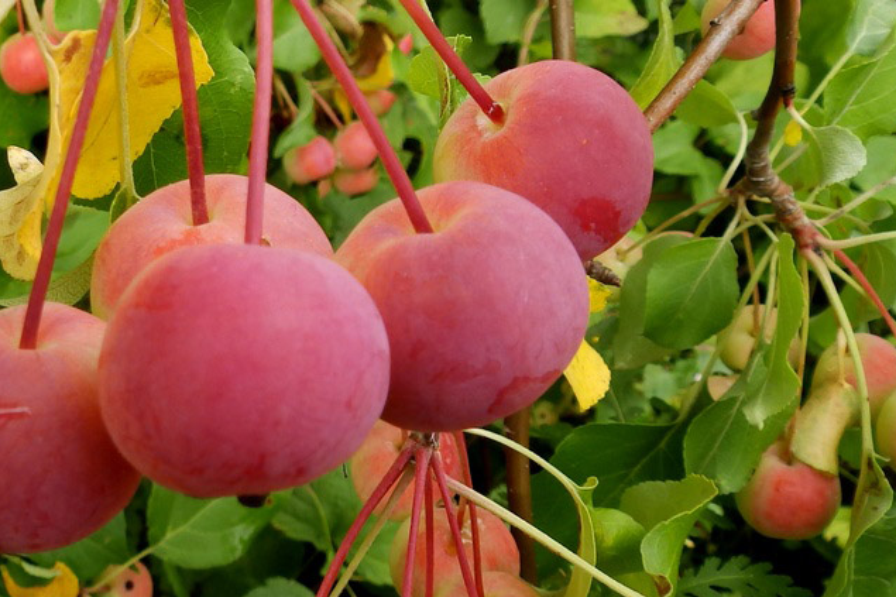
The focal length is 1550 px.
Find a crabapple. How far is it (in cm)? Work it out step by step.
Position in the image: (243, 369)
Opposite edges: (99, 391), (387, 346)
Apparent span = √((387 − 99)² + (391 − 346)²) = 291 px
True span ≈ 3.2 cm
Depth = focal length × true span ÷ apparent span = 1550 × 3.2 ÷ 291 = 17.0 cm
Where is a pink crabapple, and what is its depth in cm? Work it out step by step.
Position in the image: (13, 433)
Opposite edges: (2, 309), (24, 552)
Apparent span = √((24 − 2)² + (552 − 309)²) = 244 px
True span ≈ 2.9 cm
Depth = focal length × true span ÷ apparent span = 1550 × 2.9 ÷ 244 = 18.4 cm
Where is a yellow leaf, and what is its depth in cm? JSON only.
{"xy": [7, 216], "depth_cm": 22.4}
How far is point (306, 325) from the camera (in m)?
0.17
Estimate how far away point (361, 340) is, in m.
0.17
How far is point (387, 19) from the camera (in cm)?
45.1
